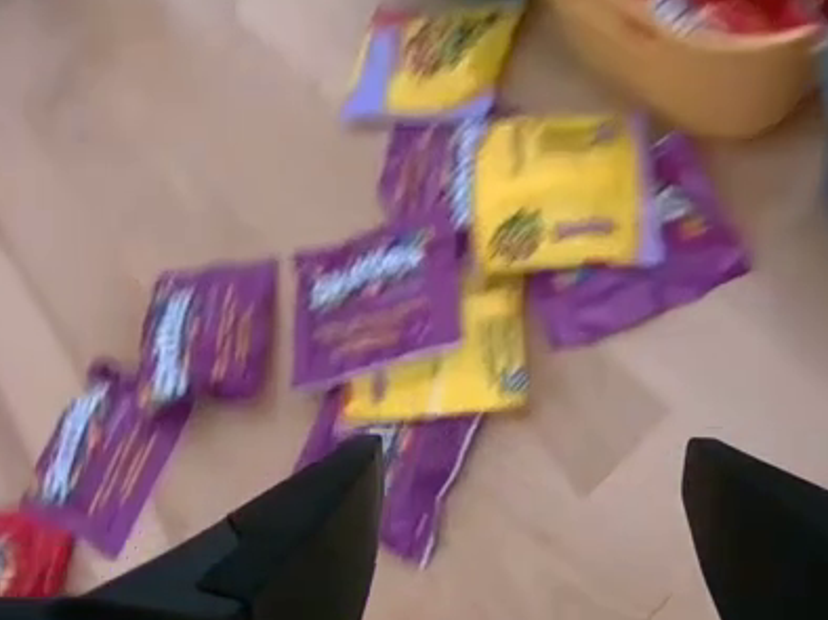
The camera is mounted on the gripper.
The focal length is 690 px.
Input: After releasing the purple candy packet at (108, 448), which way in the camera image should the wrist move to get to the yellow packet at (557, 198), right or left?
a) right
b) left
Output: a
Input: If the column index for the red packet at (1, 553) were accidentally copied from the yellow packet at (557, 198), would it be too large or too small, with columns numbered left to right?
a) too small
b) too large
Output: b
